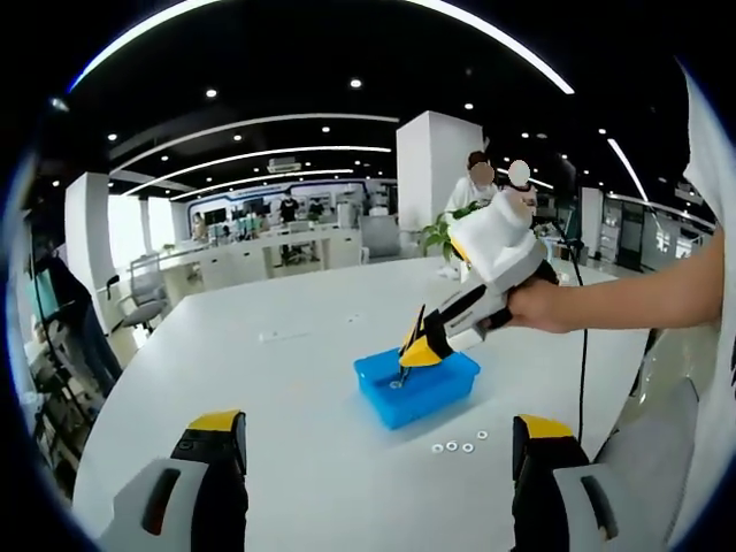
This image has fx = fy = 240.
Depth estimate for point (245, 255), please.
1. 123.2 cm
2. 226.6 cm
2

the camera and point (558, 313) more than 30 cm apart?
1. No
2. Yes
1

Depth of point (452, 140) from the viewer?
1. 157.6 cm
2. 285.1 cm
2

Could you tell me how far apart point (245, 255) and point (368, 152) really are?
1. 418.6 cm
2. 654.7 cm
1

